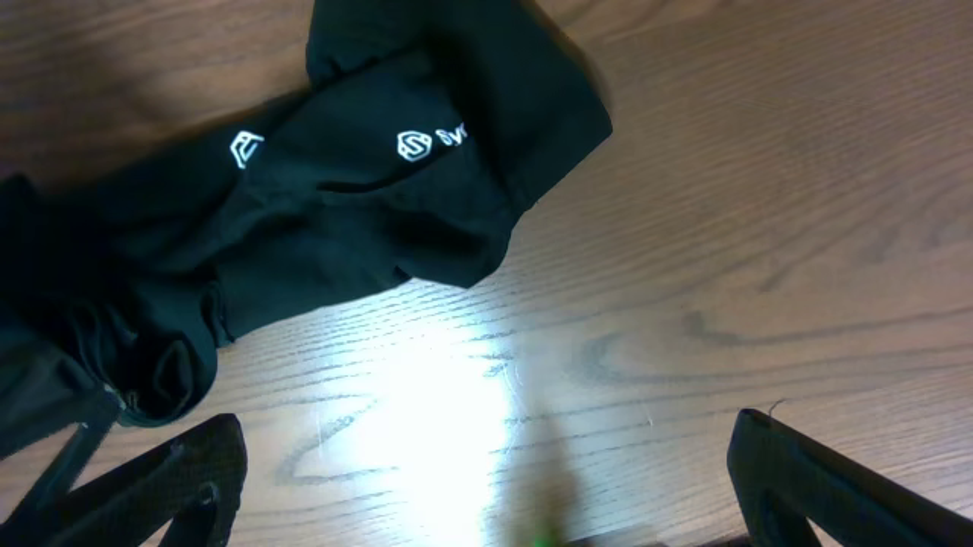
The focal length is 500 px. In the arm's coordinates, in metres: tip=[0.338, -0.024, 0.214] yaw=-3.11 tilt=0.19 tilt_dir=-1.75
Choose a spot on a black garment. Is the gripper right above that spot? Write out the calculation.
Black garment: at (201, 248)
Where the gripper would land: (470, 249)
Offset right in the picture ~ -0.154 m
Offset up in the picture ~ 0.002 m
Picture right, in the arm's axes = (cos(yaw), sin(yaw)) = (cos(-3.11), sin(-3.11)) = (-1.000, -0.032)
Picture up, in the arm's axes = (-sin(yaw), cos(yaw)) = (0.032, -1.000)
Move = offset right * picture right + offset up * picture up = -0.154 * (-1.000, -0.032) + 0.002 * (0.032, -1.000) = (0.154, 0.003) m
Target = tip + move = (0.338, -0.024) + (0.154, 0.003) = (0.492, -0.021) m
Length of the move = sqrt(0.154**2 + 0.003**2) = 0.154 m
Lined up (within 0.02 m)? 0.154 >= 0.02, so no
